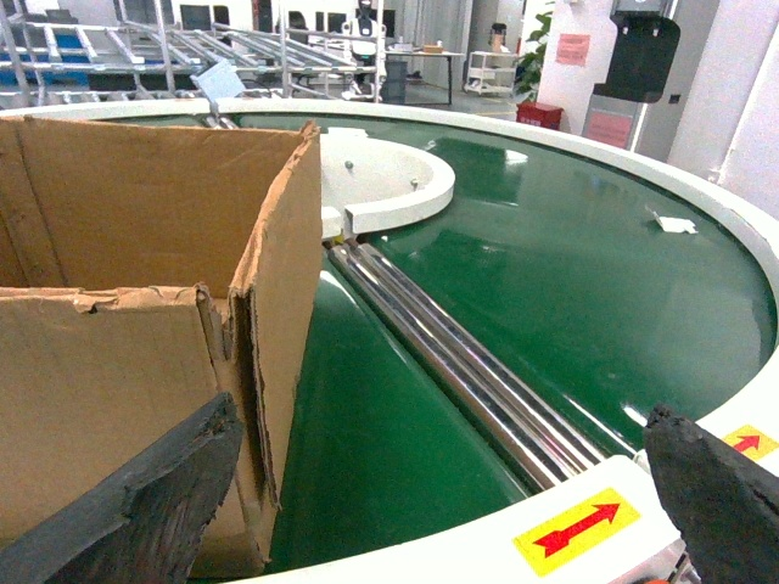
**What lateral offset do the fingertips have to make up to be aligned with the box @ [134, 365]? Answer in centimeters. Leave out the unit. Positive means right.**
-11.0

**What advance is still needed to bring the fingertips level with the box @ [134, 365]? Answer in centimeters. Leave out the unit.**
7.3

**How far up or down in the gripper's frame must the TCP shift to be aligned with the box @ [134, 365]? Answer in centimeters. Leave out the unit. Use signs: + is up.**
-4.5

